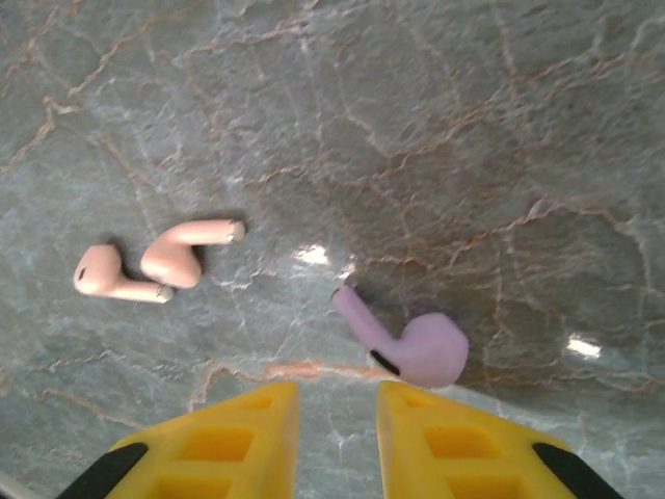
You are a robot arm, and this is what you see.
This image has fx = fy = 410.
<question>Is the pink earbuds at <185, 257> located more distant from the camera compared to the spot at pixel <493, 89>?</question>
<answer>yes</answer>
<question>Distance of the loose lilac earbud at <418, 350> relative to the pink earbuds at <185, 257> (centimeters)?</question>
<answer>6.7</answer>
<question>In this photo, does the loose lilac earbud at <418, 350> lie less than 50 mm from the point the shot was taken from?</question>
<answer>no</answer>
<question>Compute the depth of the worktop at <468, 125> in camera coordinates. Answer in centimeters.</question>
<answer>7.7</answer>
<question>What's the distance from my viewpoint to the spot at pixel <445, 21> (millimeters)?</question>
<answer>72</answer>
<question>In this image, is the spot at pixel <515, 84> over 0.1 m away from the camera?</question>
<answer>no</answer>
